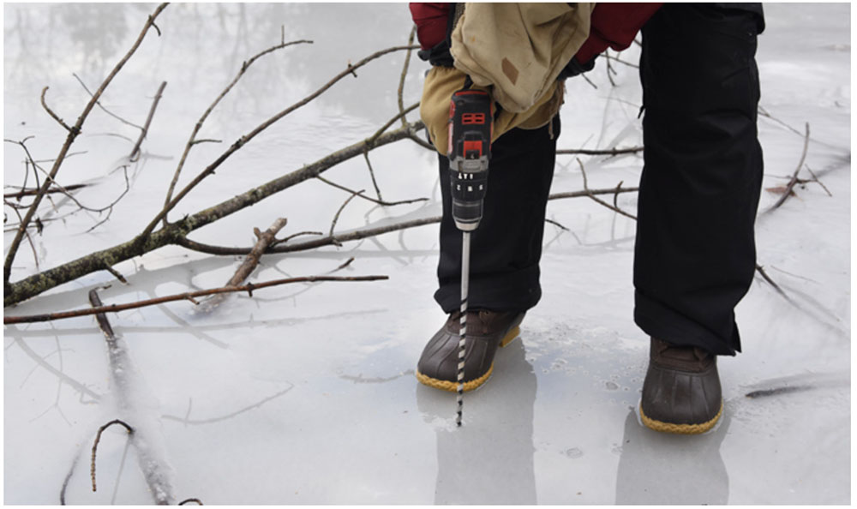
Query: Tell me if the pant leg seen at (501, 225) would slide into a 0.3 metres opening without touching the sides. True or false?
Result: True.
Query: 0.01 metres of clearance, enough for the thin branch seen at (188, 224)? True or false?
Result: False.
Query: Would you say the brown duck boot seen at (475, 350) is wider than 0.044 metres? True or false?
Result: True.
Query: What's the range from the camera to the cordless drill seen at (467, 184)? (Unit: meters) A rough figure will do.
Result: Roughly 1.6 metres.
